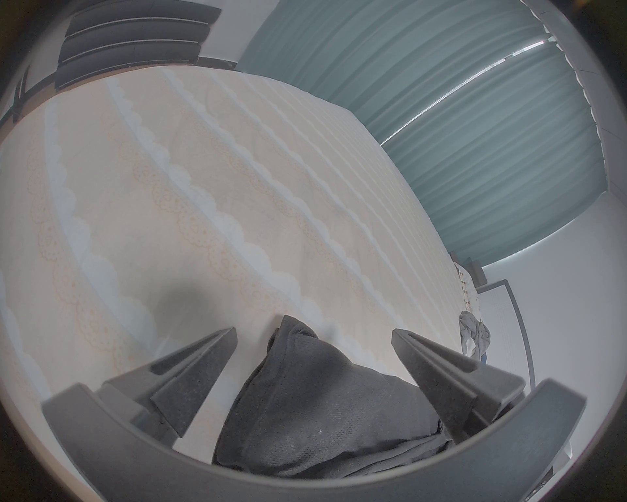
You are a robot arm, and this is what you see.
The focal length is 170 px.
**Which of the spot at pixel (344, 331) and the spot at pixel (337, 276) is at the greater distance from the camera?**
the spot at pixel (337, 276)

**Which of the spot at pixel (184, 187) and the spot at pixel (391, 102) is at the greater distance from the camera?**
the spot at pixel (391, 102)

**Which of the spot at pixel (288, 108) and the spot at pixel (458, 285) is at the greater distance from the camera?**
the spot at pixel (458, 285)

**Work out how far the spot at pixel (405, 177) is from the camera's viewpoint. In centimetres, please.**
123.1 cm

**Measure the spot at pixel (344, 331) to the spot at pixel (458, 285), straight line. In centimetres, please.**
129.8 cm

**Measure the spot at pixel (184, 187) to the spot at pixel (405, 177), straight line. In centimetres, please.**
153.7 cm

